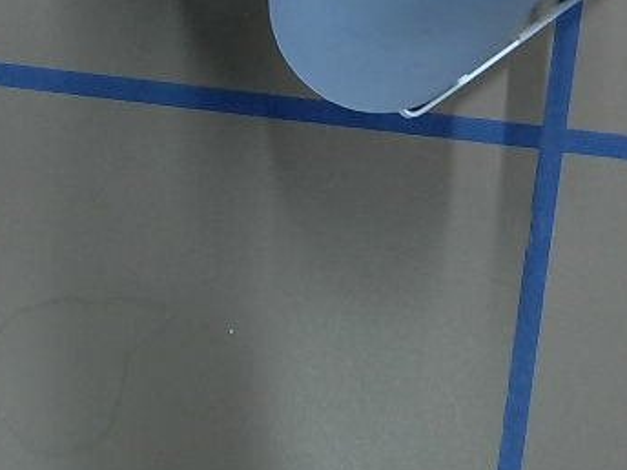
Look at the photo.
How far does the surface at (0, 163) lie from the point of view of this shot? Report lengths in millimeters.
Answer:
Approximately 360 millimeters.
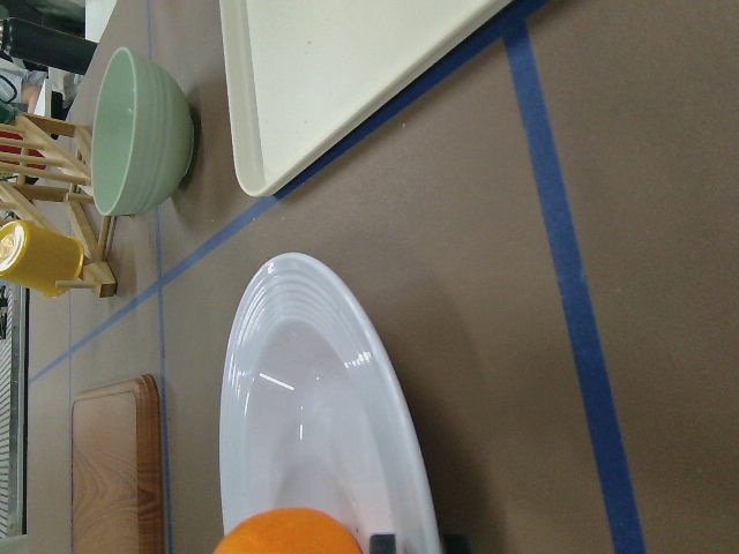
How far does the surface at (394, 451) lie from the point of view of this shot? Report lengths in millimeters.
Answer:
Approximately 164 millimeters.
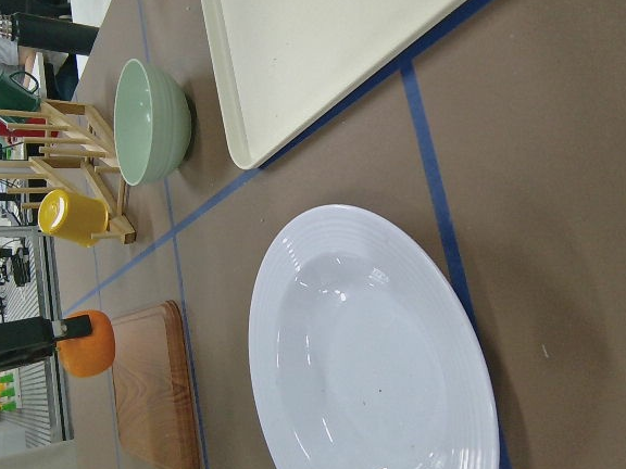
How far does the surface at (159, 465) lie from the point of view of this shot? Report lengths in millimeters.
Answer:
Approximately 653 millimeters.
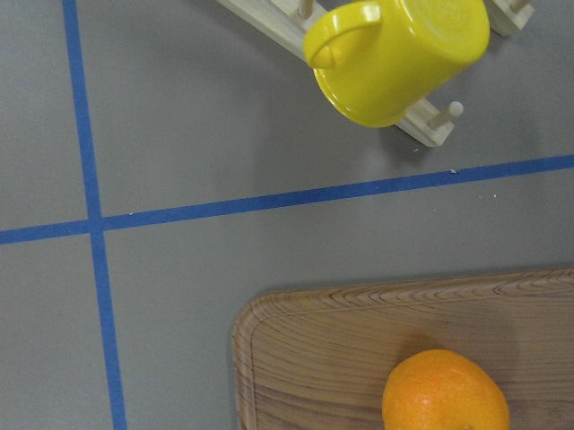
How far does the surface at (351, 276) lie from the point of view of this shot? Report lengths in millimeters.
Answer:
Approximately 308 millimeters.
